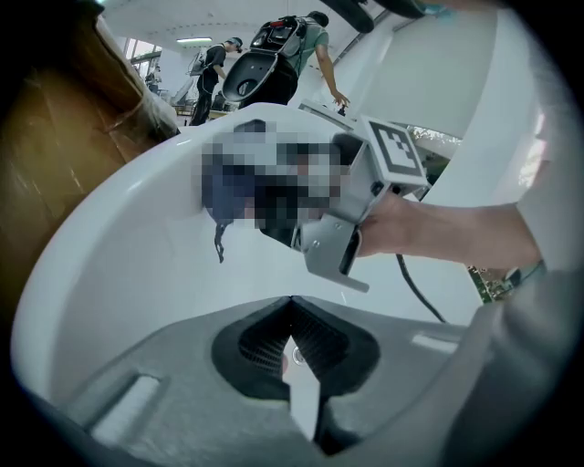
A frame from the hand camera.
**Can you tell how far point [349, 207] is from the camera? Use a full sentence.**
Point [349, 207] appears at a camera distance of 105 millimeters.

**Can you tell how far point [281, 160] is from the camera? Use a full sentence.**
Point [281, 160] appears at a camera distance of 110 millimeters.

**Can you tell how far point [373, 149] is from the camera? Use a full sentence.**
Point [373, 149] appears at a camera distance of 100 millimeters.

